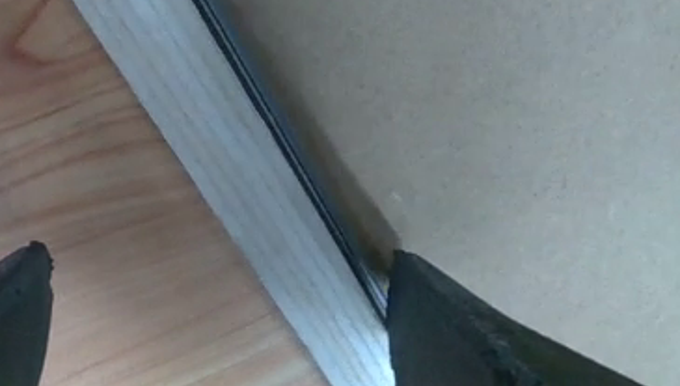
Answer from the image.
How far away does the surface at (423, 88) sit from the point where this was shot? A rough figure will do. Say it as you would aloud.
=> One hundred fifty millimetres
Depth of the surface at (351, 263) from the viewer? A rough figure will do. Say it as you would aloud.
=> One hundred sixty-five millimetres
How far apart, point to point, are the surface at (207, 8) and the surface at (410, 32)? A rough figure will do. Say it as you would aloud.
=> Thirty-six millimetres
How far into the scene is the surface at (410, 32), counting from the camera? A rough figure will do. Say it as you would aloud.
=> One hundred forty-four millimetres
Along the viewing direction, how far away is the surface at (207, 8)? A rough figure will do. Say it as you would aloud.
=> One hundred thirty-three millimetres
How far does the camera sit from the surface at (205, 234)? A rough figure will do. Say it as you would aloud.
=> One hundred fifty-seven millimetres
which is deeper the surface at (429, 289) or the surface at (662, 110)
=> The surface at (662, 110)
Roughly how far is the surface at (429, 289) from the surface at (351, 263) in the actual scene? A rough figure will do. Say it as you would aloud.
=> Forty-two millimetres
